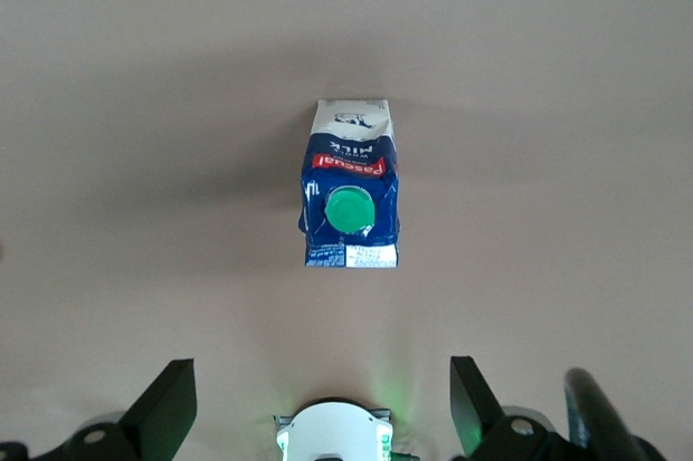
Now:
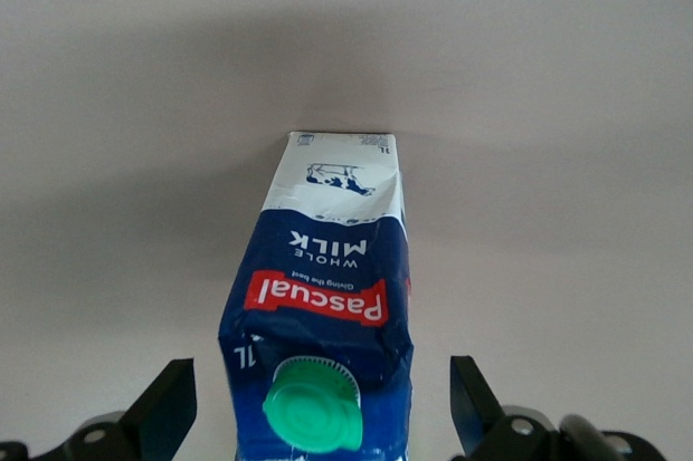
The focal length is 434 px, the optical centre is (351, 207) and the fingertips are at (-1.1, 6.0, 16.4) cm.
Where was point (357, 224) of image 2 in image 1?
[366, 140]
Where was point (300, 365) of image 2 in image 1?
[343, 189]
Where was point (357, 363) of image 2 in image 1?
[371, 188]
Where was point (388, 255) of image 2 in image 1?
[384, 149]
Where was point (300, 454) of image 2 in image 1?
[340, 241]
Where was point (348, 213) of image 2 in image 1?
[360, 136]
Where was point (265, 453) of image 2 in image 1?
[323, 241]
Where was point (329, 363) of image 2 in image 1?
[357, 188]
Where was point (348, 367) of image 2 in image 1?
[366, 190]
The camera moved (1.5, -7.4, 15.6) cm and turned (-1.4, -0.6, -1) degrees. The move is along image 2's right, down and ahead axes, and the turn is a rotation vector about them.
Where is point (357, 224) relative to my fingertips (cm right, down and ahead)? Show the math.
Match in image 1: (366, 140)
Lens distortion: small
Without the rotation = (366, 140) rotated by (1.4, 0.6, 1) degrees = (372, 129)
Shift in y = 129 - 224 = -95 px
Pixels from centre = 129 - 207 = -78 px
Depth = (focal length * move down - pixels from centre * move ahead) / shift = (434 * (-7.4) - (-78) * 15.6) / (-95) = (-3211.6 - (-1216.8)) / (-95) = -1994.8 / (-95) = 21.0 cm
Right of the camera = (x - centre x) * depth / focal length = (357 - 351) * 21.0 / 434 = 0.3 cm
Down from the camera = (y - centre y) * depth / focal length = (224 - 207) * 21.0 / 434 = 0.8 cm
Offset = (right, down, depth) - fingertips = (0.3, 0.8, 21.0) - (-1.1, 6.0, 16.4) = (1.4, -5.2, 4.6) cm
Would the fingertips close on that exact spot? no
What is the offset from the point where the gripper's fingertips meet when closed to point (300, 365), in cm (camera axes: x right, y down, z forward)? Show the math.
Match in image 1: (343, 189)
Lens distortion: small
Without the rotation = (343, 189) rotated by (1.4, 0.6, 1) degrees = (348, 178)
Shift in y = 178 - 365 = -187 px
Pixels from centre = 178 - 207 = -29 px
Depth = (focal length * move down - pixels from centre * move ahead) / shift = (434 * (-7.4) - (-29) * 15.6) / (-187) = (-3211.6 - (-452.4)) / (-187) = -2759.2 / (-187) = 14.8 cm
Right of the camera = (x - centre x) * depth / focal length = (300 - 351) * 14.8 / 434 = -1.7 cm
Down from the camera = (y - centre y) * depth / focal length = (365 - 207) * 14.8 / 434 = 5.4 cm
Offset = (right, down, depth) - fingertips = (-1.7, 5.4, 14.8) - (-1.1, 6.0, 16.4) = (-0.6, -0.6, -1.6) cm
Would the fingertips close on that exact spot? yes
